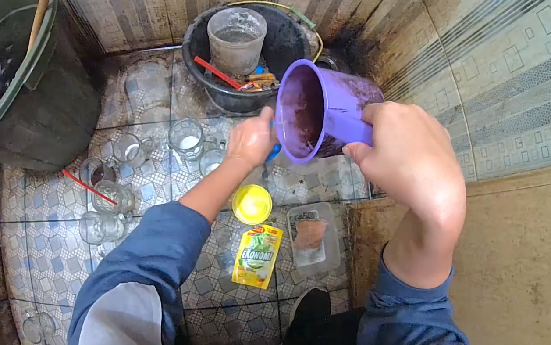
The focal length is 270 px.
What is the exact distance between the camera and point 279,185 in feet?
2.353

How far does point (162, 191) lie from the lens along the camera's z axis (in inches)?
25.69

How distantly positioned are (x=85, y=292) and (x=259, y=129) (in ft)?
1.162

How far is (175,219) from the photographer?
0.999 feet

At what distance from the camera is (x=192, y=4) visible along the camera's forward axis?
561 millimetres

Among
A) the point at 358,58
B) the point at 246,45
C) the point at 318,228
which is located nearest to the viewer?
the point at 246,45

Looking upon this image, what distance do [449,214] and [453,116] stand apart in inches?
15.23

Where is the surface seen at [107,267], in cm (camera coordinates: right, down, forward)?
(-17.8, 9.9, 23.3)

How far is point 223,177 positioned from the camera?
0.396 meters

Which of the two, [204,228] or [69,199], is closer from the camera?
[204,228]

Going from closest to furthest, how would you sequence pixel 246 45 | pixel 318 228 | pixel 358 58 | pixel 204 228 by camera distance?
1. pixel 204 228
2. pixel 246 45
3. pixel 318 228
4. pixel 358 58

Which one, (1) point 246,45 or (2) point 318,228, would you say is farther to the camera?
(2) point 318,228

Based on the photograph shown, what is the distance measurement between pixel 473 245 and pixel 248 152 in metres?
0.372

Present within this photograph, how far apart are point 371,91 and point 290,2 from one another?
440 mm

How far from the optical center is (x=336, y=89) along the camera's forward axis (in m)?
0.306

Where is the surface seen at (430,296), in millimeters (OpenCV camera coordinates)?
(172, 132, 237)

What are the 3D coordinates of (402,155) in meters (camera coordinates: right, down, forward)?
(0.086, -0.013, 0.170)

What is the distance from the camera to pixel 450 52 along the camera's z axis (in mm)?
413

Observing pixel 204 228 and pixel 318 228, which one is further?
pixel 318 228

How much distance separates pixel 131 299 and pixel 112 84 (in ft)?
2.270

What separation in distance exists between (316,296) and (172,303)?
1.601 ft

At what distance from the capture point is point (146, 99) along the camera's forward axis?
682 mm

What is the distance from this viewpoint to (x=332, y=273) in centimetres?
70.7
